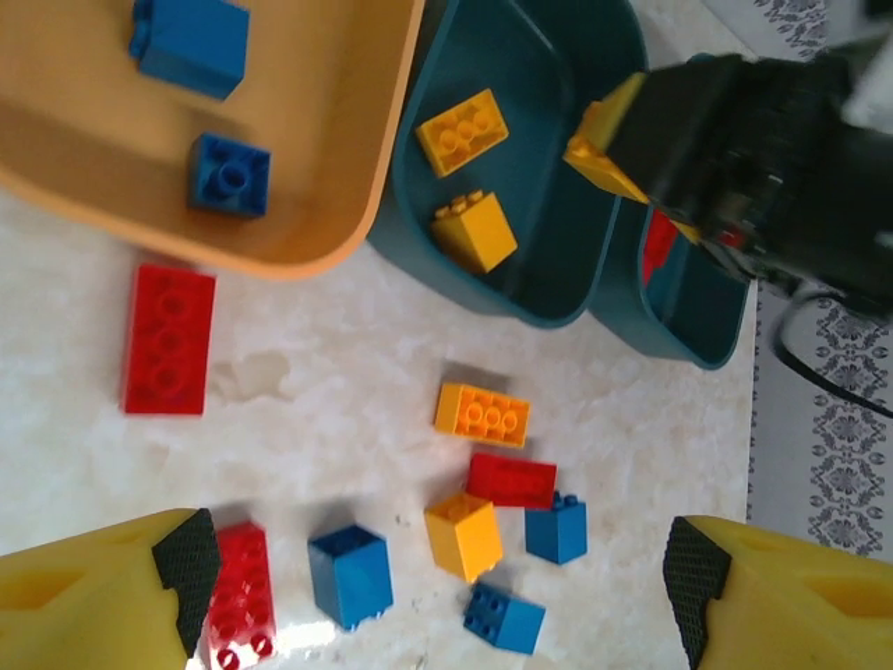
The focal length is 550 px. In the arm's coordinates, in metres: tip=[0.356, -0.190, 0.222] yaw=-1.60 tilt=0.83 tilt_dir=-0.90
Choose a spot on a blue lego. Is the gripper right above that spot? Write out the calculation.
Blue lego: at (349, 559)
Where the gripper would land: (153, 427)
Error right in the image ≈ 0.087 m
Error up in the image ≈ -0.069 m
Image right, in the arm's axes = (cos(yaw), sin(yaw)) = (cos(-1.60), sin(-1.60)) = (-0.029, -1.000)
Image up, in the arm's axes = (-sin(yaw), cos(yaw)) = (1.000, -0.029)
Move = error right × image right + error up × image up = 0.087 × (-0.029, -1.000) + (-0.069) × (1.000, -0.029) = (-0.072, -0.085) m
Target = tip + move = (0.356, -0.190) + (-0.072, -0.085) = (0.284, -0.275) m
Distance to move = √((-0.072)² + (-0.085)²) = 0.111 m
Lined up (within 0.02 m)? 0.111 ≥ 0.02, so no
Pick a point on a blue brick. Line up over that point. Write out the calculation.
Blue brick: at (553, 531)
Where the gripper would land: (153, 427)
Error right in the image ≈ 0.250 m
Error up in the image ≈ -0.085 m
Image right, in the arm's axes = (cos(yaw), sin(yaw)) = (cos(-1.60), sin(-1.60)) = (-0.029, -1.000)
Image up, in the arm's axes = (-sin(yaw), cos(yaw)) = (1.000, -0.029)
Move = error right × image right + error up × image up = 0.250 × (-0.029, -1.000) + (-0.085) × (1.000, -0.029) = (-0.092, -0.248) m
Target = tip + move = (0.356, -0.190) + (-0.092, -0.248) = (0.264, -0.438) m
Distance to move = √((-0.092)² + (-0.248)²) = 0.265 m
Lined up already (within 0.02 m)? 0.265 ≥ 0.02, so no
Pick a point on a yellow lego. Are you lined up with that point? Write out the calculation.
Yellow lego: at (469, 129)
Where the gripper would land: (153, 427)
Error right in the image ≈ 0.167 m
Error up in the image ≈ 0.176 m
Image right, in the arm's axes = (cos(yaw), sin(yaw)) = (cos(-1.60), sin(-1.60)) = (-0.029, -1.000)
Image up, in the arm's axes = (-sin(yaw), cos(yaw)) = (1.000, -0.029)
Move = error right × image right + error up × image up = 0.167 × (-0.029, -1.000) + 0.176 × (1.000, -0.029) = (0.171, -0.172) m
Target = tip + move = (0.356, -0.190) + (0.171, -0.172) = (0.527, -0.362) m
Distance to move = √(0.171² + (-0.172)²) = 0.243 m
Lined up (within 0.02 m)? 0.243 ≥ 0.02, so no
